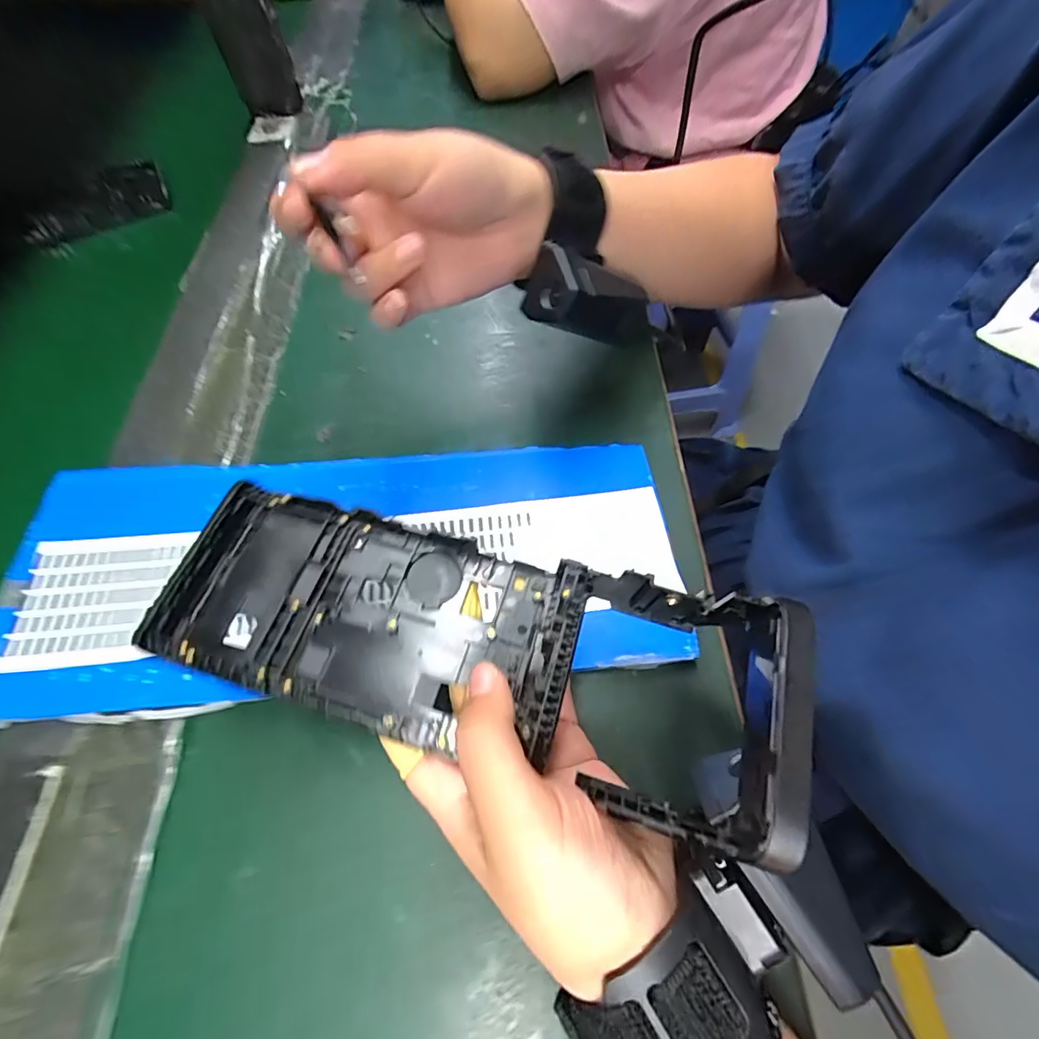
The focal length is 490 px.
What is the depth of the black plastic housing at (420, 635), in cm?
18.0
